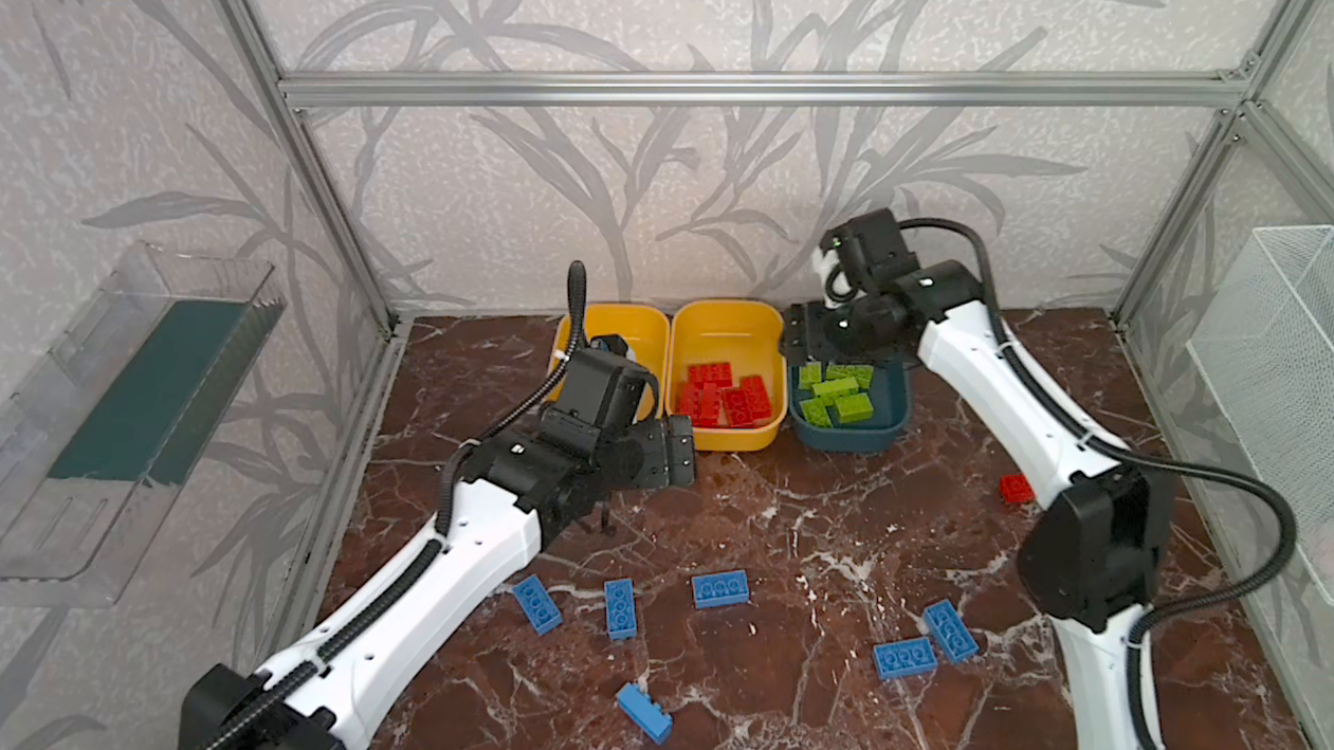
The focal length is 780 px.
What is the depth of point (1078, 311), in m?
1.265
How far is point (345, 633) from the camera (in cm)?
44.8
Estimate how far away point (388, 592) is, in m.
0.470
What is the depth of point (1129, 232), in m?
1.161
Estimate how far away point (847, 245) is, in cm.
75.0
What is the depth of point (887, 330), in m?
0.690
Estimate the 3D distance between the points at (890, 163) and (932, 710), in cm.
69.9
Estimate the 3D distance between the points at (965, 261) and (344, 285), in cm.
90.9
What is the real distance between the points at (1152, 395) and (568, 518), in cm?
99.0
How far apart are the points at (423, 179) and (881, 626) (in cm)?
84.2
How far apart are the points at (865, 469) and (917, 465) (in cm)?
7.2
